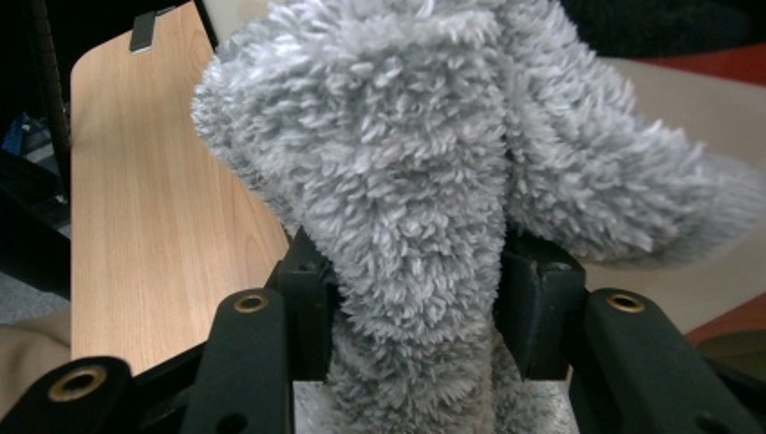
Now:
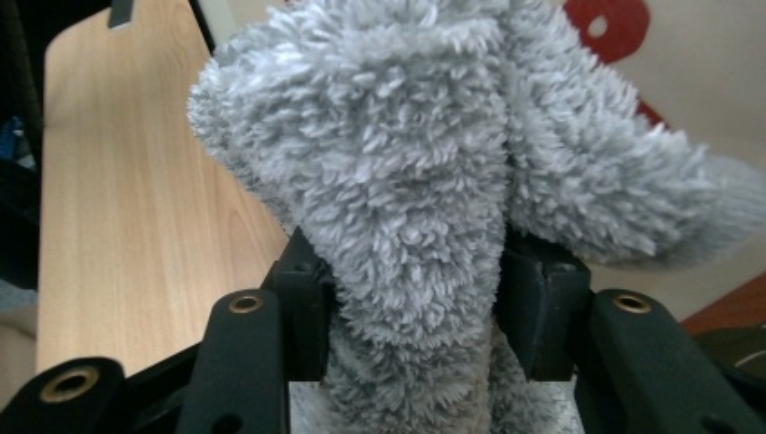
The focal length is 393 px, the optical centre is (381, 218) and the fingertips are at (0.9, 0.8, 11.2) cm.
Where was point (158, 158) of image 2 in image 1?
[179, 181]
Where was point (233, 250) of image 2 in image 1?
[250, 272]
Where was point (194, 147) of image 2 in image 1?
[212, 173]
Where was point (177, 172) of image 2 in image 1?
[197, 197]
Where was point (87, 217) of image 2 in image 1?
[114, 236]
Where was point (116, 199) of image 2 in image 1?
[140, 220]
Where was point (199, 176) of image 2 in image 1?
[218, 201]
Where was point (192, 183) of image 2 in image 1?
[211, 208]
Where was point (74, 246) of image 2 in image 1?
[103, 262]
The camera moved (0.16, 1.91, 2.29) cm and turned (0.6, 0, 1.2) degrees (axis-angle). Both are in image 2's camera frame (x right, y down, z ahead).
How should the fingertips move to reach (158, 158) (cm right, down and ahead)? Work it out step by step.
In image 1: (179, 181)
Lens distortion: small
Without the rotation = (179, 181) rotated by (-0.6, 0, -1.2) degrees = (178, 189)
Parallax in y = 189 - 158 = 31 px
Pixels from centre = 189 - 218 = -29 px
Depth = (focal length × move down - pixels from centre × move ahead) / parallax = (393 × 1.91 - (-29) × 2.29) / 31 = (750.63 - (-66.41)) / 31 = 817.04 / 31 = 26.4 cm
Right of the camera = (x - centre x) × depth / focal length = (158 - 381) × 26.4 / 393 = -15.0 cm
Down from the camera = (y - centre y) × depth / focal length = (158 - 218) × 26.4 / 393 = -4.0 cm
Offset = (right, down, depth) - fingertips = (-15.0, -4.0, 26.4) - (0.9, 0.8, 11.2) = (-15.9, -4.8, 15.2) cm
Is that point where the fingertips would close? no
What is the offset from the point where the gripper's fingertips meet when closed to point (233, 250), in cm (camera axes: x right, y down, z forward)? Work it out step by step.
In image 1: (250, 272)
Lens distortion: small
Without the rotation = (250, 272) rotated by (-0.6, 0, -1.2) degrees = (251, 279)
Parallax in y = 279 - 250 = 29 px
Pixels from centre = 279 - 218 = 61 px
Depth = (focal length × move down - pixels from centre × move ahead) / parallax = (393 × 1.91 - 61 × 2.29) / 29 = (750.63 - 139.69) / 29 = 610.94 / 29 = 21.1 cm
Right of the camera = (x - centre x) × depth / focal length = (233 - 381) × 21.1 / 393 = -7.9 cm
Down from the camera = (y - centre y) × depth / focal length = (250 - 218) × 21.1 / 393 = 1.7 cm
Offset = (right, down, depth) - fingertips = (-7.9, 1.7, 21.1) - (0.9, 0.8, 11.2) = (-8.8, 0.9, 9.9) cm
Is that point where the fingertips would close? no
